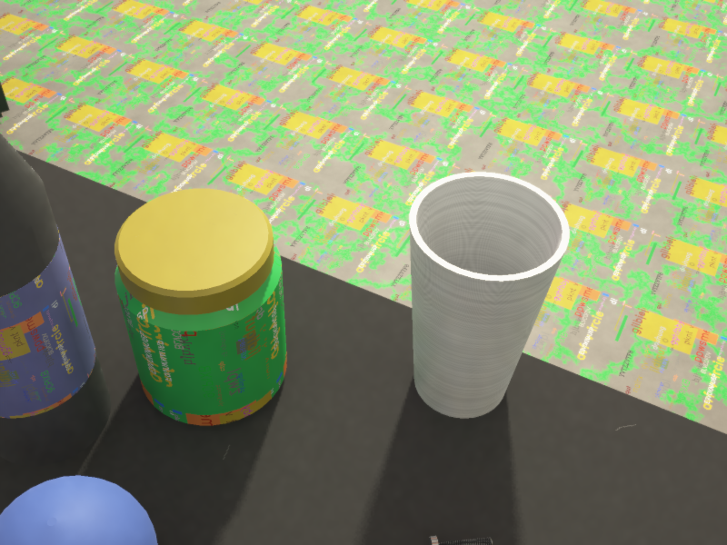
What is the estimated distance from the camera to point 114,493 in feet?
1.09

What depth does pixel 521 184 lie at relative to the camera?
383 mm

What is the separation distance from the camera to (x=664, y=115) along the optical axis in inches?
76.87

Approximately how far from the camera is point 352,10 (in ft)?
7.36

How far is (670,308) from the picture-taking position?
1536 mm

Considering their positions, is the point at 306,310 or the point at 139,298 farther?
the point at 306,310

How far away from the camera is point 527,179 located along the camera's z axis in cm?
177.8

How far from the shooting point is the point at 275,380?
0.42 meters

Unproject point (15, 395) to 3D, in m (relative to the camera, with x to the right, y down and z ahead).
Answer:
(-0.148, 0.052, 0.362)

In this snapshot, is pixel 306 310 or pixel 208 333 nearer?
pixel 208 333

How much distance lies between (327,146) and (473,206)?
1.46m

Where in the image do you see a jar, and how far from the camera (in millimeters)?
(203,304), 356 millimeters

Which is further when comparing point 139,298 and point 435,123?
point 435,123

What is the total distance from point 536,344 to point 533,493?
1.09m

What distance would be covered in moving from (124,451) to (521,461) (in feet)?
0.63

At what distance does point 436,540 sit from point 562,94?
1.77 metres

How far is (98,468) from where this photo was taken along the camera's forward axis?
402 mm

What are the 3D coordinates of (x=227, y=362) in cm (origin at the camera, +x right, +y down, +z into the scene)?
(-6.1, 4.1, 38.3)
